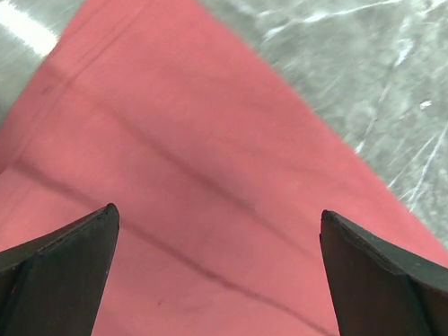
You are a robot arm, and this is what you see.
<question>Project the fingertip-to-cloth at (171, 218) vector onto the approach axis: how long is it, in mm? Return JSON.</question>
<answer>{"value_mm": 75}</answer>
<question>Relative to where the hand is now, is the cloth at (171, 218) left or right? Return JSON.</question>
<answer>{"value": "left"}</answer>
